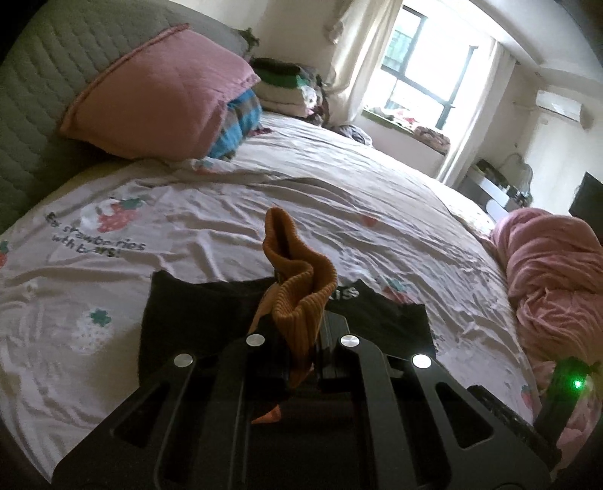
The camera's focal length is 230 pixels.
Q: Between pixel (447,124) and pixel (403,375), which is nearer the lens?
A: pixel (403,375)
Q: Who is nearer to the camera, pixel (423,153) or pixel (202,217)?
A: pixel (202,217)
Q: For this photo, is pixel (381,85) or pixel (433,296) closer to the camera?
A: pixel (433,296)
Q: Pixel (464,79) to pixel (447,124), how far, in feet?
A: 2.8
